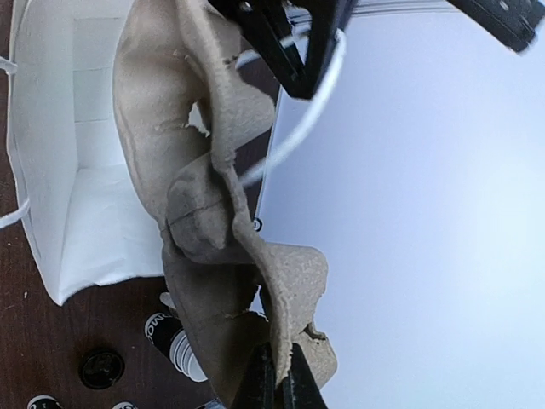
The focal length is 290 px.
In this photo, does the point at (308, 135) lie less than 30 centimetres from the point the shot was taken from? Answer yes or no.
No.
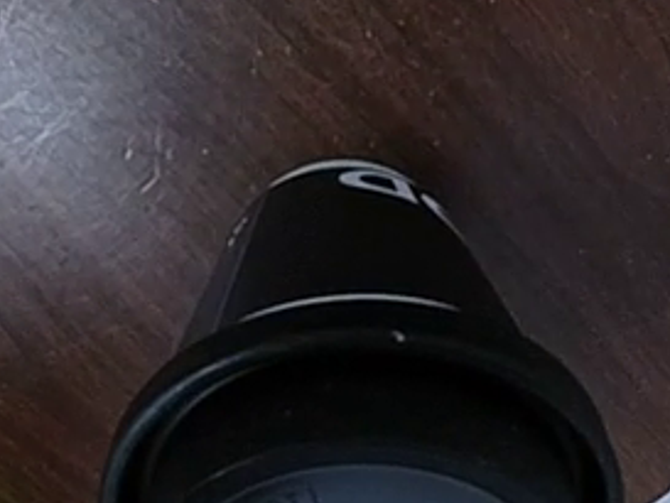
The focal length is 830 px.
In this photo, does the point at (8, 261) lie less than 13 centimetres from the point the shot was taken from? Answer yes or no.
No.
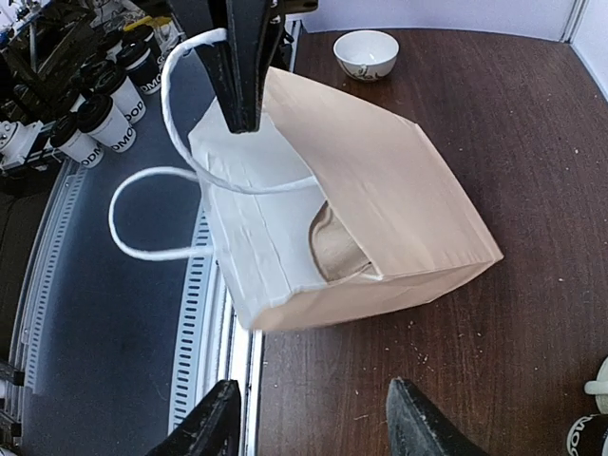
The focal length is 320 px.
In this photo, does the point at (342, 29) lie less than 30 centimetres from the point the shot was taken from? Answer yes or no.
No.
